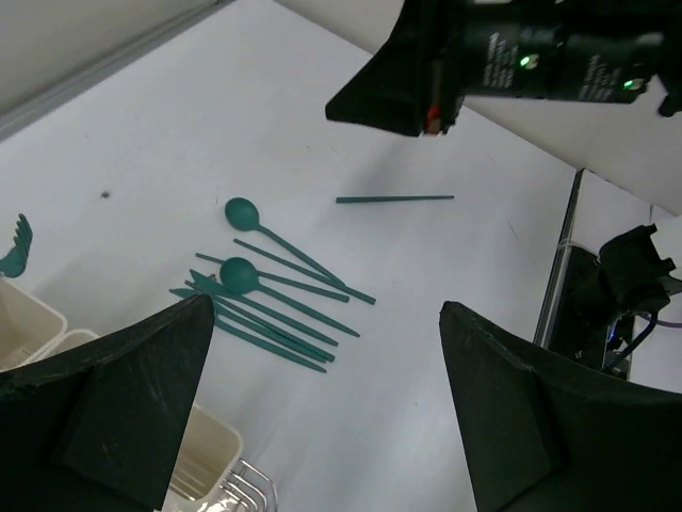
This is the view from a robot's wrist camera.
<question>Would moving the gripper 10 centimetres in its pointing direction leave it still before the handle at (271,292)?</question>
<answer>Yes.</answer>
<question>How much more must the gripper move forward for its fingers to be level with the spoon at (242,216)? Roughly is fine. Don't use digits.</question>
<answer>Twenty-nine centimetres.</answer>
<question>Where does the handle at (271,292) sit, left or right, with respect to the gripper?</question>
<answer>Left.</answer>
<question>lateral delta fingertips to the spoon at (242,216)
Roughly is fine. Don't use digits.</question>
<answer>Twelve centimetres left.</answer>
